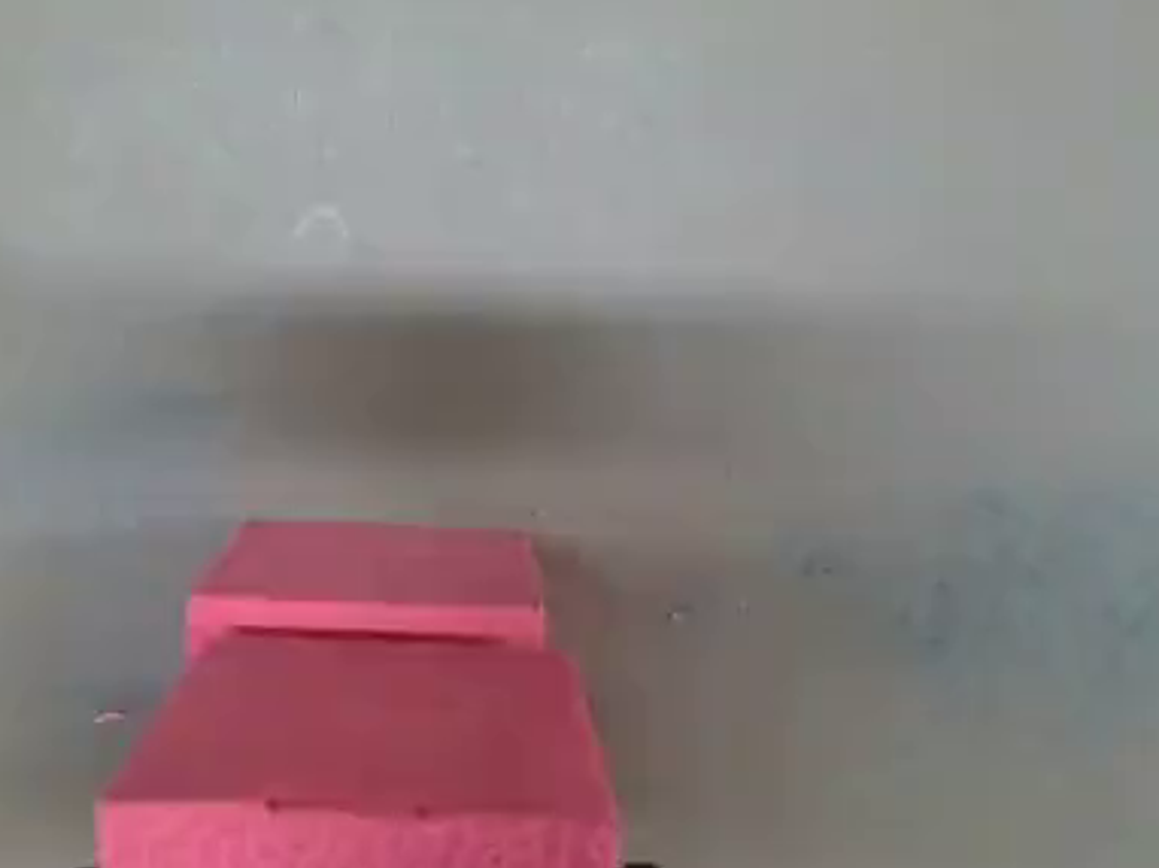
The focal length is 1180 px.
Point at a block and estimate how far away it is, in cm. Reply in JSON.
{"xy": [289, 575], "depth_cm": 21.9}
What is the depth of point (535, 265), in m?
0.24
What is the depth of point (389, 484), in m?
0.25
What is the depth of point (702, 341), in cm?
24.5
